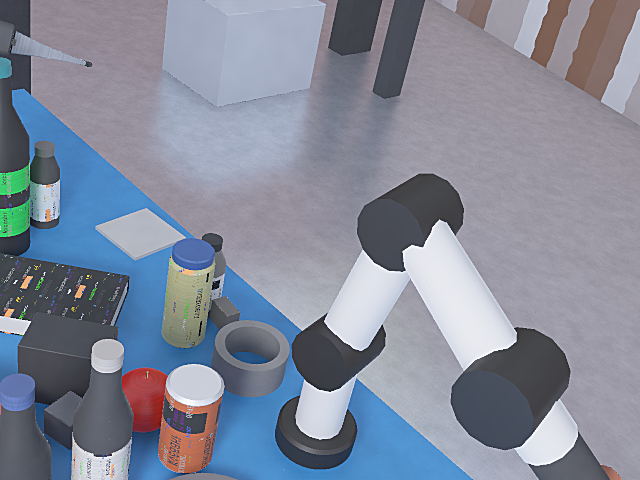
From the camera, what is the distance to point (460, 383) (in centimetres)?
71.0

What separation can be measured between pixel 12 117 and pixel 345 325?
57.5cm

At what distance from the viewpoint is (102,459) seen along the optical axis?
83.1 centimetres

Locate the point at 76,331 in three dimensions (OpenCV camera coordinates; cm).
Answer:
(-29.9, 11.2, 100.2)

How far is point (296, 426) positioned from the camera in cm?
101.8

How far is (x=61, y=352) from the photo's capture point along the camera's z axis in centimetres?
96.8

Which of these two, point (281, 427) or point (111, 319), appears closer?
point (281, 427)

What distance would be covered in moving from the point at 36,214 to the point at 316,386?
60.4 centimetres

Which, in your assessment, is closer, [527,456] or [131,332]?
[527,456]

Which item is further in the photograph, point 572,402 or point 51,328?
point 572,402

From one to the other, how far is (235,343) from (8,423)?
44.3 centimetres

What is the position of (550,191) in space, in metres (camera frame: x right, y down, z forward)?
(0.969, -0.204, 3.428)

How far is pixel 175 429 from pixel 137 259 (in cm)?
42.8

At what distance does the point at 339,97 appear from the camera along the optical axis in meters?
3.815

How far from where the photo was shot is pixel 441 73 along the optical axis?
4333 mm

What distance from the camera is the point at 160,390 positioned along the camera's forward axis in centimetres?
97.9

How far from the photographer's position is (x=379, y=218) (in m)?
0.805
